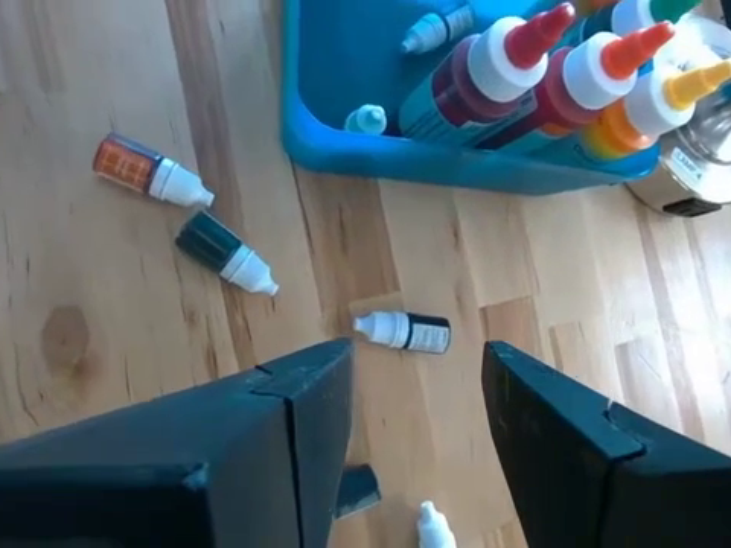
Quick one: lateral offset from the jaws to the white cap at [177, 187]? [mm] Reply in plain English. Measured sideways from the fingers, the position of the white cap at [177, 187] is 98 mm to the left.
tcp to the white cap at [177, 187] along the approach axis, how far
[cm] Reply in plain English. The gripper's remaining advance to be level with the white cap at [177, 187] is 11.6 cm.
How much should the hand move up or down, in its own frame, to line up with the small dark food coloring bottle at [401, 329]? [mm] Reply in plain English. The up/down offset of the small dark food coloring bottle at [401, 329] from the tool axis, in the gripper frame, is 54 mm down.
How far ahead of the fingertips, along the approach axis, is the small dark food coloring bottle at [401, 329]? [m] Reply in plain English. Along the tool axis, the small dark food coloring bottle at [401, 329] sits beyond the tool tip by 0.122 m.
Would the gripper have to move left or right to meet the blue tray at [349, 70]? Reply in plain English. Compared with the jaws, the blue tray at [349, 70] is off to the left.
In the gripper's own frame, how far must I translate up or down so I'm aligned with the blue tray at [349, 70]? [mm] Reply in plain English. In the gripper's frame, the vertical correction needed to align with the blue tray at [349, 70] is 65 mm up.
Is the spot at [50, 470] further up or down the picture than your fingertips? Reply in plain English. The spot at [50, 470] is further down in the picture.
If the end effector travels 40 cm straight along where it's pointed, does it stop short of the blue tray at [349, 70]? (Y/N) N
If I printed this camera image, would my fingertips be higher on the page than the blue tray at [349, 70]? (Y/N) N.
